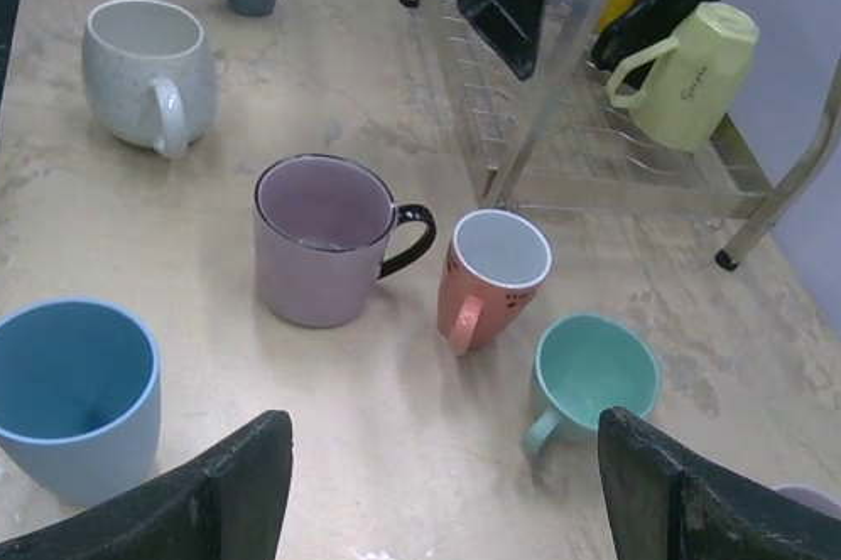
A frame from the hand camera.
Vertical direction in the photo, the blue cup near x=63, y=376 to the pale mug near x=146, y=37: up.
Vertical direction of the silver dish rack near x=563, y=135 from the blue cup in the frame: up
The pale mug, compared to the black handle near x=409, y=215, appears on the left side in the image.
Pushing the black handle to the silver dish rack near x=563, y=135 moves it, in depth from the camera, farther
